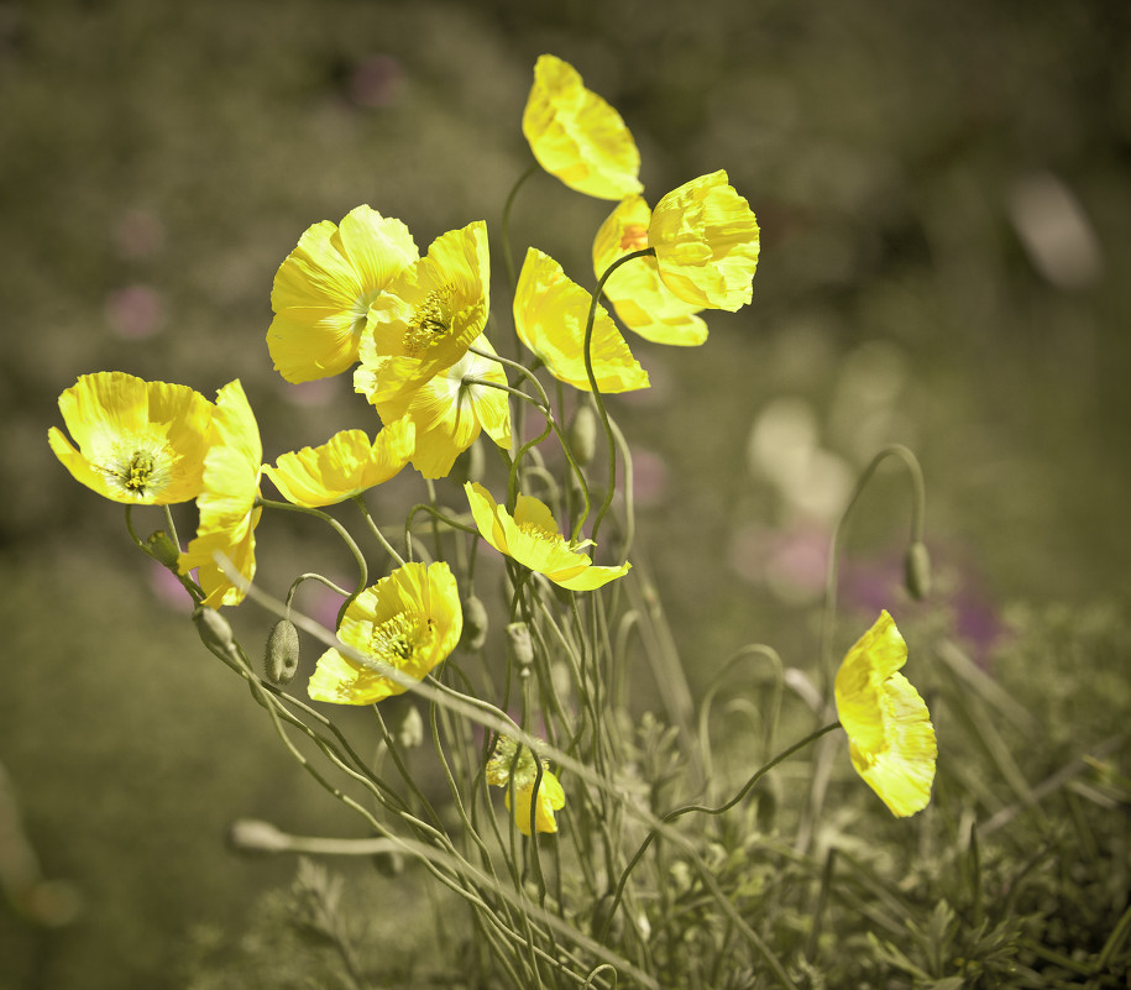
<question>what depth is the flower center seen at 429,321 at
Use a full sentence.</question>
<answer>From the viewpoint of this photo, the flower center seen at 429,321 is 15.4 inches away.</answer>
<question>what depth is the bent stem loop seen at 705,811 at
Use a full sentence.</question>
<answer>From the viewpoint of this photo, the bent stem loop seen at 705,811 is 15.7 inches away.</answer>
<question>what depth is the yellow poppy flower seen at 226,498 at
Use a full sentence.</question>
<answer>From the viewpoint of this photo, the yellow poppy flower seen at 226,498 is 14.4 inches away.</answer>
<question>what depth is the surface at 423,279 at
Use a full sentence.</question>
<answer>From the viewpoint of this photo, the surface at 423,279 is 15.6 inches away.</answer>
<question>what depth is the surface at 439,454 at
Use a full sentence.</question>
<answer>From the viewpoint of this photo, the surface at 439,454 is 15.8 inches away.</answer>
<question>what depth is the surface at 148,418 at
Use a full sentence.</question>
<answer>From the viewpoint of this photo, the surface at 148,418 is 16.1 inches away.</answer>
